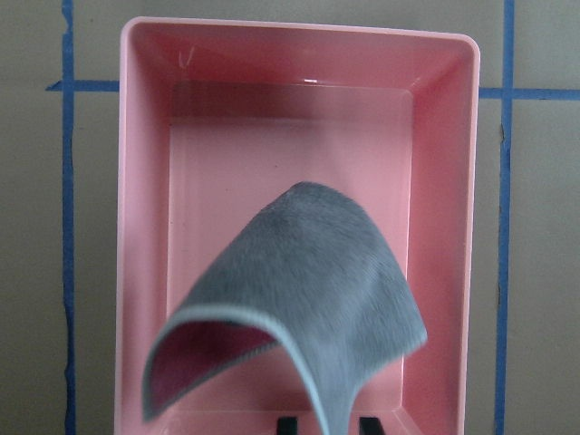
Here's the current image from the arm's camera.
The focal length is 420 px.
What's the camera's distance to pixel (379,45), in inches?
12.2 inches
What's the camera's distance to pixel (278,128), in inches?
15.2 inches
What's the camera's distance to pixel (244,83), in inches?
15.0 inches
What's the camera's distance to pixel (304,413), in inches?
15.4 inches
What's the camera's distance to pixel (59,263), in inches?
15.0 inches
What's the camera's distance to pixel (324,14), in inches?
15.2 inches
